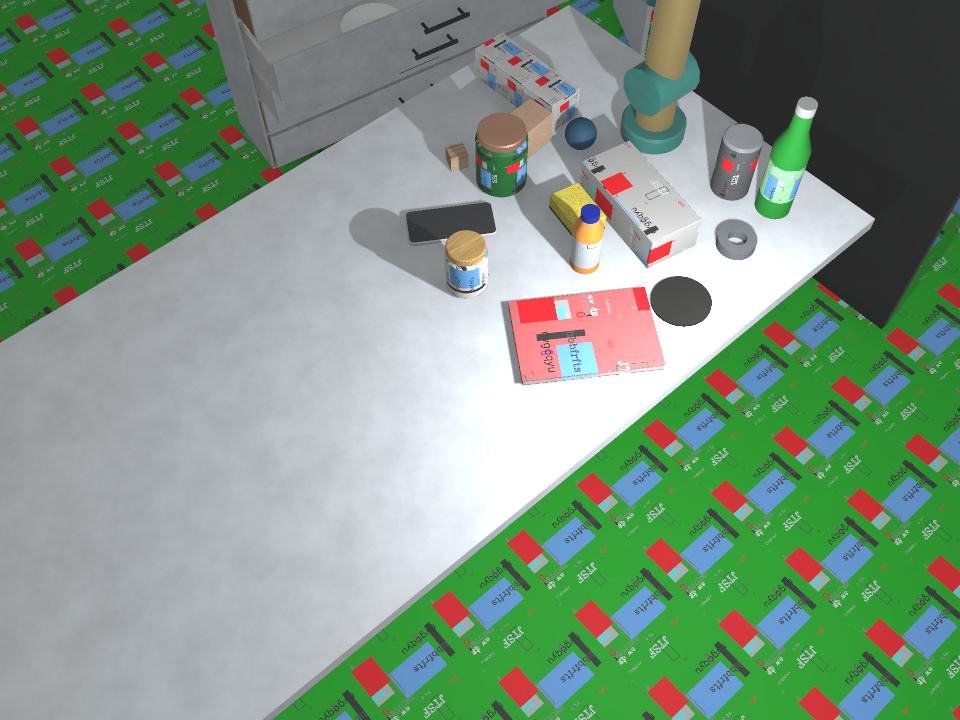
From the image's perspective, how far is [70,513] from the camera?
1.42 metres

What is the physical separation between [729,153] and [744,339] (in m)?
0.80

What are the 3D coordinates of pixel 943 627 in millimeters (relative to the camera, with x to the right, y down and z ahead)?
(912, 527, 1979)

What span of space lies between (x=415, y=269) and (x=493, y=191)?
20.1cm

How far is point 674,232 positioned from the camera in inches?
63.10

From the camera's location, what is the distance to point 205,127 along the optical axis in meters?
2.75

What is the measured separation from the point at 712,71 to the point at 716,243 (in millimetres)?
811

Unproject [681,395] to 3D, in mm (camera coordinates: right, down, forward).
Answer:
(456, 80, 2273)

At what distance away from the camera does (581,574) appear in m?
2.05

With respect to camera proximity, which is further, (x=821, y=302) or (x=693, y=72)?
(x=821, y=302)

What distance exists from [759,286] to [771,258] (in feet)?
0.21

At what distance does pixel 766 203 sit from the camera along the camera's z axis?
1681 mm

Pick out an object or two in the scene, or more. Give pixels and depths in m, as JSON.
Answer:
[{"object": "phone", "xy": [449, 222], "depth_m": 1.695}, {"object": "can", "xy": [736, 162], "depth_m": 1.645}]

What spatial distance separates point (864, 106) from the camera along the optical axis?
2031 mm

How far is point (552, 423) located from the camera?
1.49 m

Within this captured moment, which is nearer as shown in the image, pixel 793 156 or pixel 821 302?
pixel 793 156

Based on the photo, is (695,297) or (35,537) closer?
(35,537)

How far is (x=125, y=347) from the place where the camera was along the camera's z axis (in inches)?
61.95
